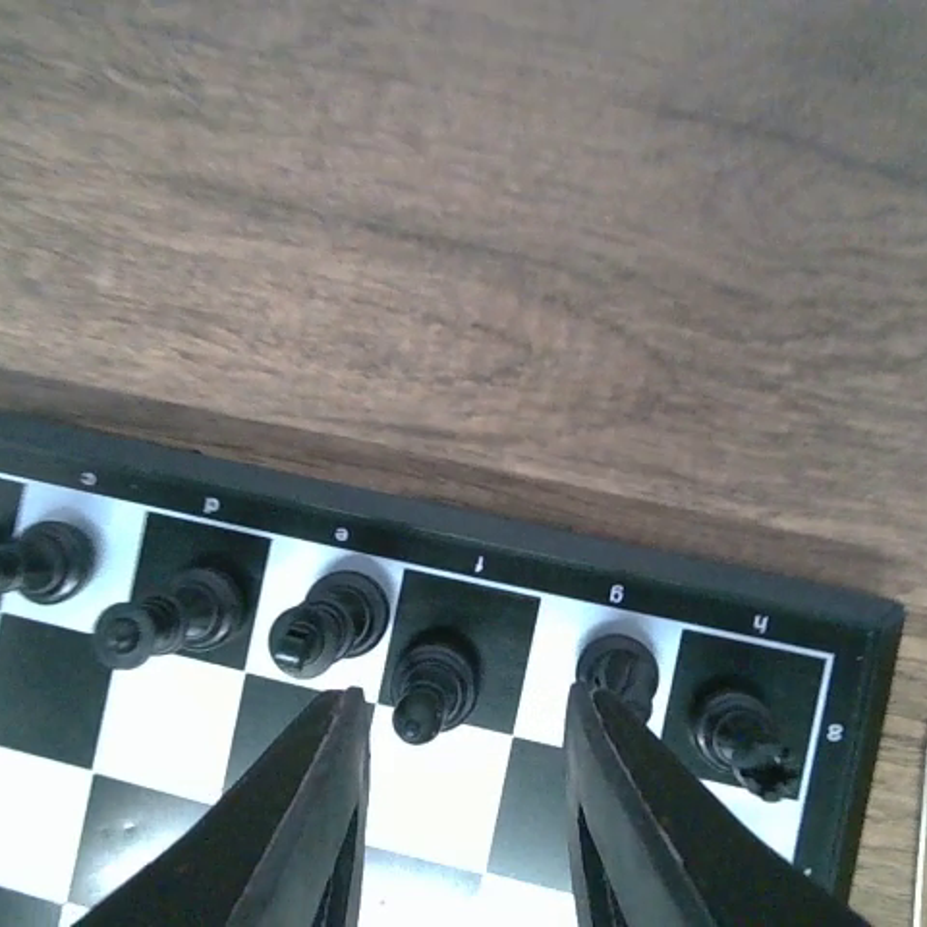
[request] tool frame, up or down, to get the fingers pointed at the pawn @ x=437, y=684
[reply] Move the gripper down.
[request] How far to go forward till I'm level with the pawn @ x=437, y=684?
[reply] About 5.1 cm along the axis.
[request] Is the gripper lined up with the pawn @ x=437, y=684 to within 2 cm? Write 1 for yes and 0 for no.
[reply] 0
